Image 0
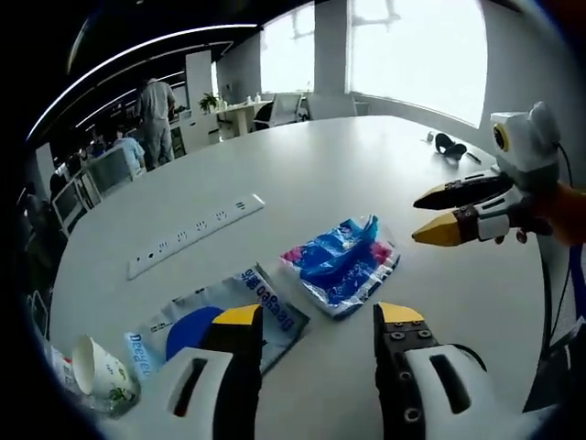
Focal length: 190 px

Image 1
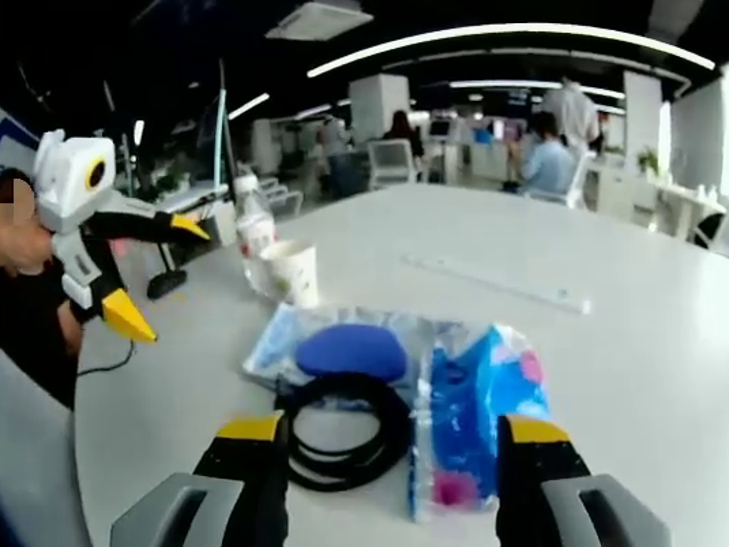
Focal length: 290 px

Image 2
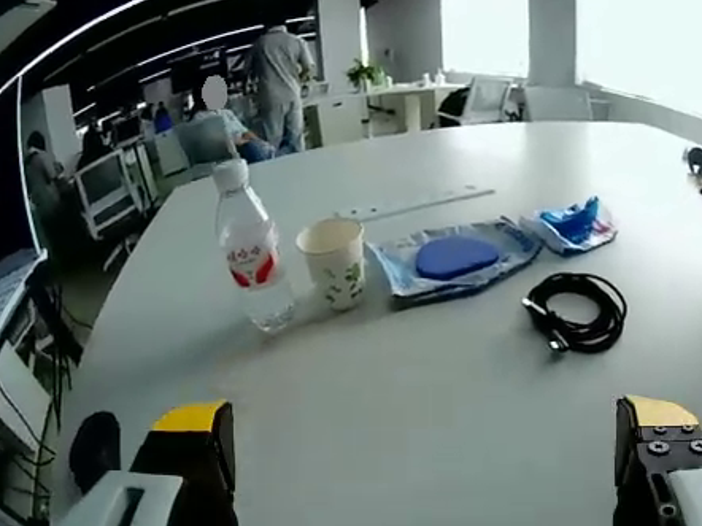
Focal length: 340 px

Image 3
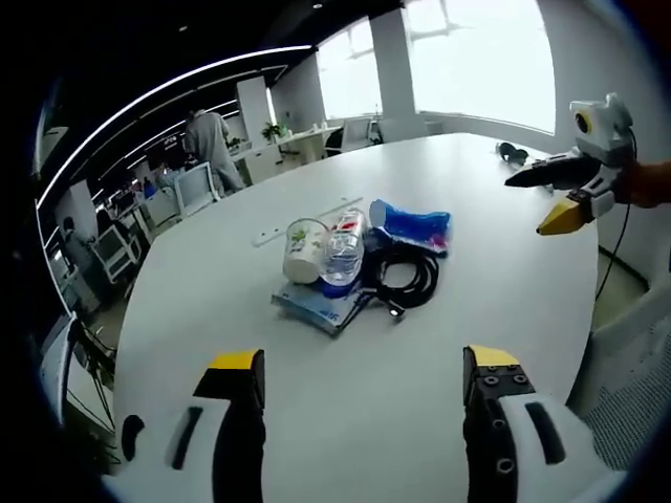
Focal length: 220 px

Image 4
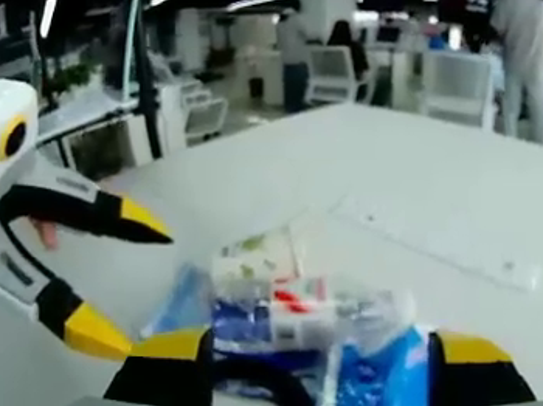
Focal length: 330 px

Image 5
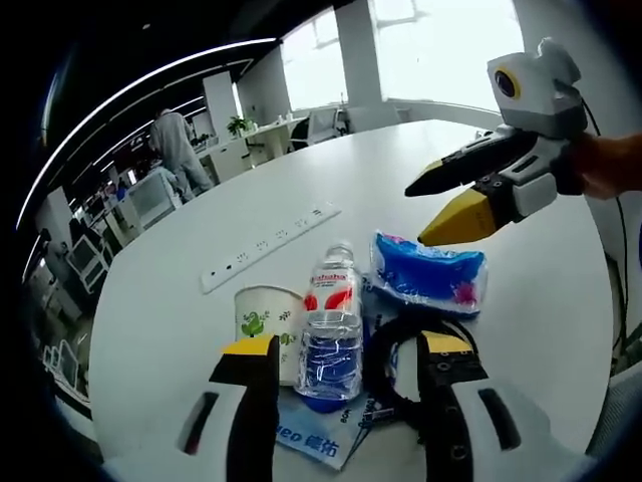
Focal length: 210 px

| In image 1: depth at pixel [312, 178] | 4.715m |
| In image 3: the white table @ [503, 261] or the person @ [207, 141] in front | The white table |
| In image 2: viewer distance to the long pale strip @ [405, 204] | 0.572m |
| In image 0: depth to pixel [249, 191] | 0.392m |
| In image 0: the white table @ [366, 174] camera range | 0.448m |
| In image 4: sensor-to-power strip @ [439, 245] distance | 0.362m |
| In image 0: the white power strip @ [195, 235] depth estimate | 0.289m |
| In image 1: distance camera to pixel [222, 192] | 0.615m |
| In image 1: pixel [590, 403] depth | 0.175m |
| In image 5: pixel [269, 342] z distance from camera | 0.095m |
